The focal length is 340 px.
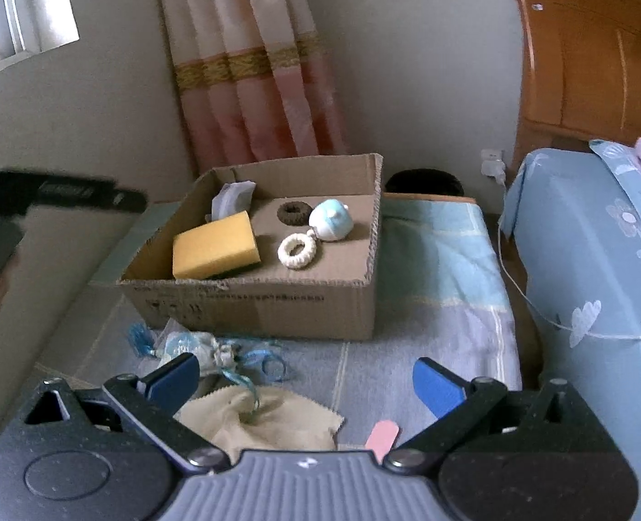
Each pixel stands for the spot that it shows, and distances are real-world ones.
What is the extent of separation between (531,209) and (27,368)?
1174 millimetres

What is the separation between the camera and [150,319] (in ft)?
1.10

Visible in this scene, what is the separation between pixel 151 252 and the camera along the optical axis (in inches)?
14.10

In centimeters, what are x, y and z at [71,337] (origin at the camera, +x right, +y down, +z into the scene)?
(-33.3, 9.9, 35.6)

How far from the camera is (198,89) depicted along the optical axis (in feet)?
2.22

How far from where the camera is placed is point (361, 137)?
112.1 centimetres

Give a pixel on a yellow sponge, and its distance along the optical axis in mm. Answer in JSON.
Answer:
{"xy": [214, 250], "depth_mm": 365}

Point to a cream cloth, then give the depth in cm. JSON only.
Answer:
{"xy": [263, 419], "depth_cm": 26.0}

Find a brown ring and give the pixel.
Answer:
[294, 212]

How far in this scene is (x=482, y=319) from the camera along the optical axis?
0.30 meters

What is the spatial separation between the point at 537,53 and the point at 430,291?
0.87m

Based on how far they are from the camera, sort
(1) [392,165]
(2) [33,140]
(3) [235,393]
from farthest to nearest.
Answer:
(1) [392,165] > (2) [33,140] > (3) [235,393]

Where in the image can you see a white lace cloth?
(232,196)

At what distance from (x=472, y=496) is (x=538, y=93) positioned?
3.490 ft

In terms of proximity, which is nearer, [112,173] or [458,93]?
[112,173]

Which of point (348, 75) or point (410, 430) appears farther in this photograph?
point (348, 75)

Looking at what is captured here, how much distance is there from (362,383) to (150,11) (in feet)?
2.71

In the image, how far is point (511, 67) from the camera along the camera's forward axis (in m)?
0.85

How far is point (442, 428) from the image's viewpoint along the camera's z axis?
0.208ft

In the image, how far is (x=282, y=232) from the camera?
43.2 cm

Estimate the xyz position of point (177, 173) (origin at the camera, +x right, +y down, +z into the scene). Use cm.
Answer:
(-33.4, -20.7, 73.1)

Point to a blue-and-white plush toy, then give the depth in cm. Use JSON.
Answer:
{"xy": [330, 219], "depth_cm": 36.9}

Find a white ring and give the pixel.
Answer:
(299, 252)
